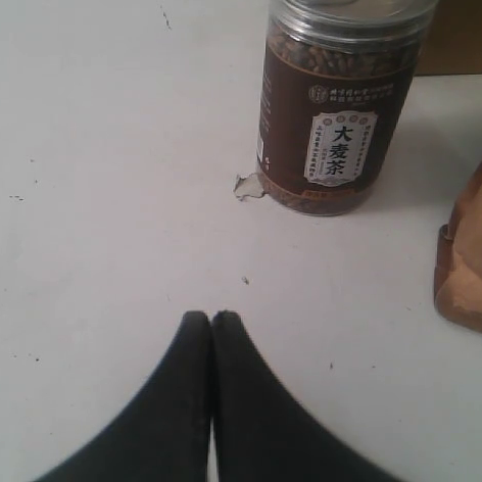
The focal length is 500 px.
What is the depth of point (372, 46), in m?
0.212
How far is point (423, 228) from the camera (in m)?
0.289
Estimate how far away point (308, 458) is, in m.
0.063
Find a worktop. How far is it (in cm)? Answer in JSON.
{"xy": [32, 146], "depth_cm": 34.1}
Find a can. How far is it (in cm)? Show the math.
Position in the image: (339, 103)
Endpoints: (261, 83), (401, 107)
Span in the image = √((401 − 261)² + (107 − 83)²) = 142 px
Actual span ≈ 6.9 cm
Distance = focal length × actual span / span in the image = 500 × 6.9 / 142 = 24.3 cm
